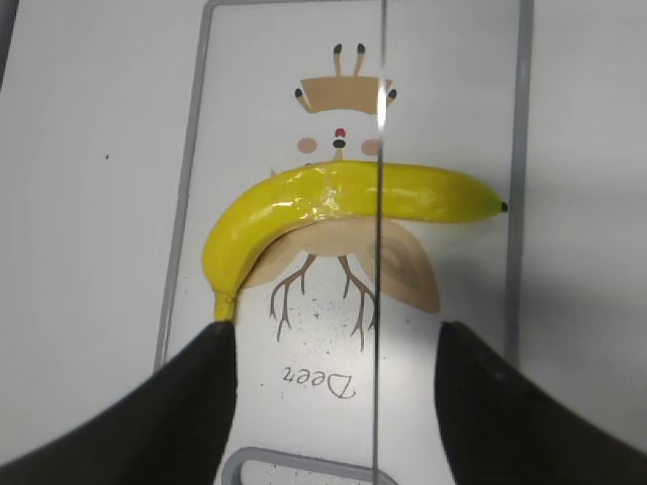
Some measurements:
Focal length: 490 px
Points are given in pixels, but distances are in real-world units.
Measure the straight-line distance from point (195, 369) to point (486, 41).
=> The distance is about 27.4 centimetres.
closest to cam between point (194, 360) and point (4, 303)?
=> Closer: point (194, 360)
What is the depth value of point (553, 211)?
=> Roughly 27.5 centimetres.
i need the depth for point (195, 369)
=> Looks like 9.3 centimetres.
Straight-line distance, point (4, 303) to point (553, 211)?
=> Around 35.6 centimetres.
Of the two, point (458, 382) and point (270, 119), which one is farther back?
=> My answer is point (270, 119).
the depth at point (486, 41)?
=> 29.8 centimetres.
